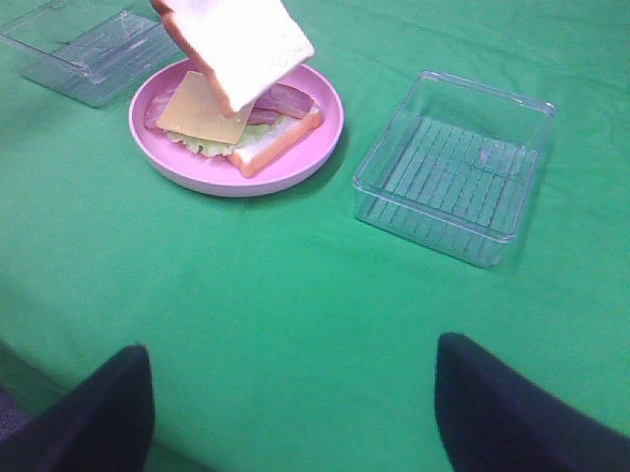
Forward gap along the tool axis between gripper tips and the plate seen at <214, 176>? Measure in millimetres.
373

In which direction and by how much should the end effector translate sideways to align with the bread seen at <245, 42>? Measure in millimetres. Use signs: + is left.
+27

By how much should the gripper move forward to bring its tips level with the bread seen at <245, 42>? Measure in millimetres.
388

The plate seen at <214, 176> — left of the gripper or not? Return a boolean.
True

